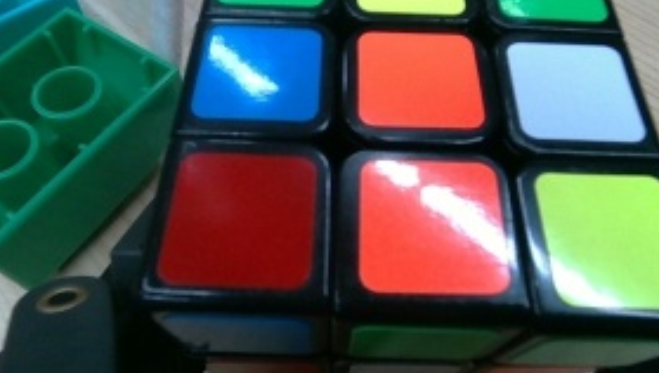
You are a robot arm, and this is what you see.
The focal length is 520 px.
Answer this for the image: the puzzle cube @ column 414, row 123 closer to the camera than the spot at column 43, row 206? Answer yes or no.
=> Yes
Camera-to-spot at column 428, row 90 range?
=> 5.4 cm from the camera.
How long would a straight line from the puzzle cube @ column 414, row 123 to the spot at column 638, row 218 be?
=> 2.3 cm
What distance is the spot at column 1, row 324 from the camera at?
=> 10.1 cm, roughly.
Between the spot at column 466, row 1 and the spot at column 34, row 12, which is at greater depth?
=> The spot at column 34, row 12 is further away.
